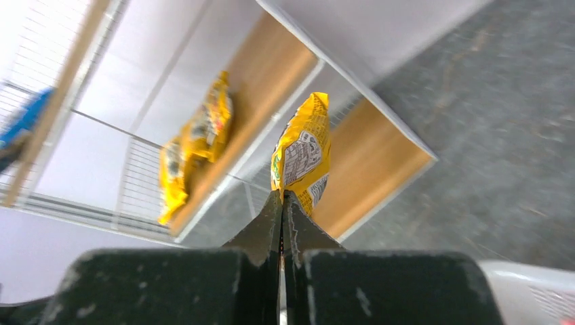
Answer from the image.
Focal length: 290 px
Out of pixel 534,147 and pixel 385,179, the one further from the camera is pixel 385,179.
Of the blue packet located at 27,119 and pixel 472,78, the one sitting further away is pixel 472,78.
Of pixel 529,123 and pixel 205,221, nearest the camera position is pixel 529,123.
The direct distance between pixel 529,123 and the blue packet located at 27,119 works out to 22.3 inches.
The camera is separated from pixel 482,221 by 13.6 inches.
